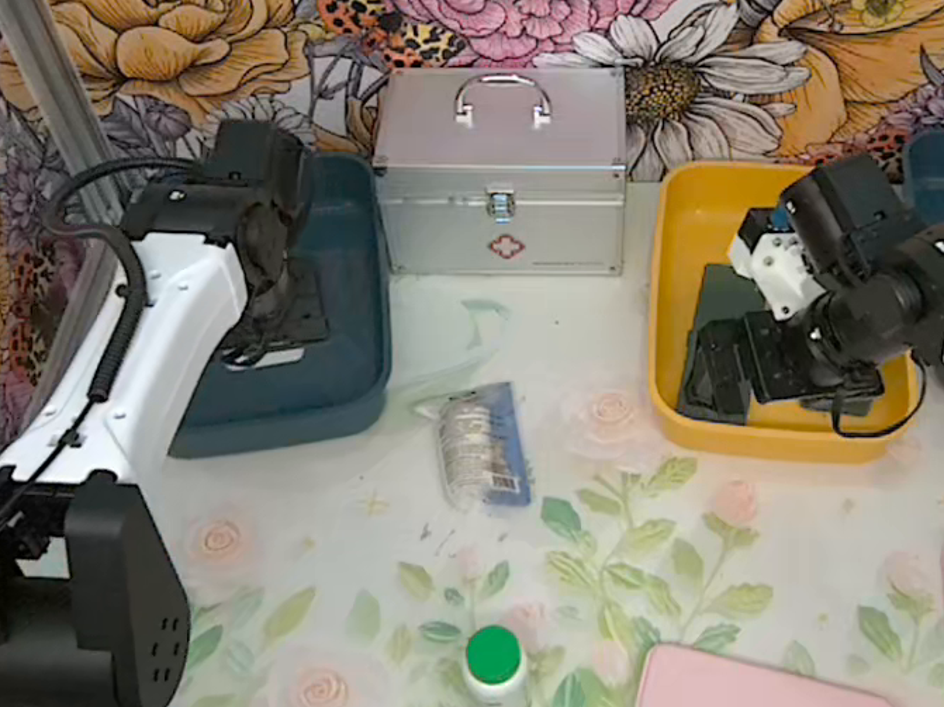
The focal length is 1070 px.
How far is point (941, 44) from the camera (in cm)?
112.9
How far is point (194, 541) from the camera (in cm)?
95.8
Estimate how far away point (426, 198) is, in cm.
109.4
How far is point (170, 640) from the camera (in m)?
0.522
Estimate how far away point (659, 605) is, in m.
0.921
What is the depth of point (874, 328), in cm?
63.7
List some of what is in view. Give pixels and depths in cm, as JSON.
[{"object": "yellow storage tray", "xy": [687, 226], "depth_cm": 118.1}, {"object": "green cap white bottle", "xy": [495, 664], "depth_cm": 79.1}, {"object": "small clear packet", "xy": [483, 458], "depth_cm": 98.4}]
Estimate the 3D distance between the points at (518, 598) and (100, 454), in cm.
50.5
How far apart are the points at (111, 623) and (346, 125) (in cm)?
79.5
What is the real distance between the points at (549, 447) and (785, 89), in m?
0.475
